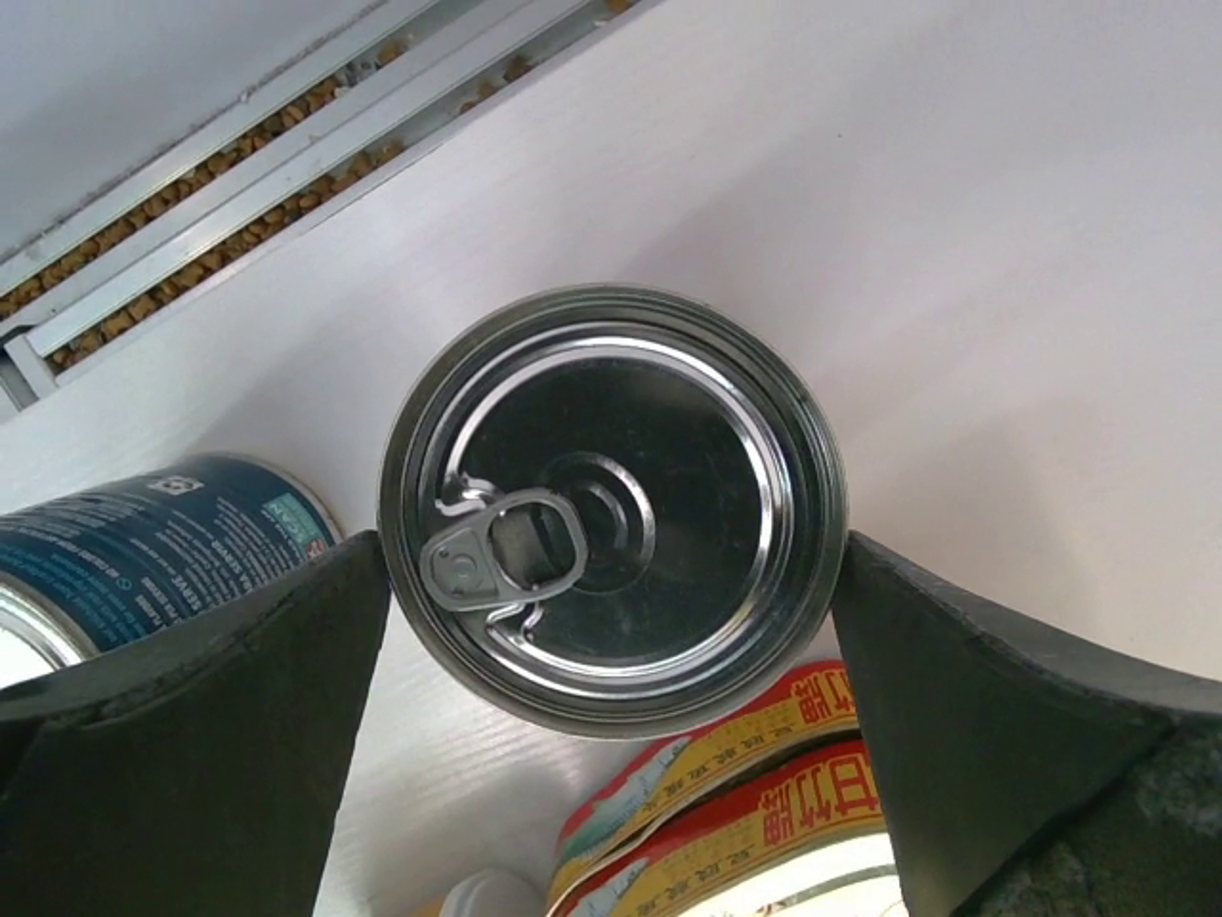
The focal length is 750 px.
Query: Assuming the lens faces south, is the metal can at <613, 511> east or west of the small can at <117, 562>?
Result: West.
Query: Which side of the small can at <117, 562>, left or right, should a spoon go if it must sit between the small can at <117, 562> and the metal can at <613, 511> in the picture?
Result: Right.
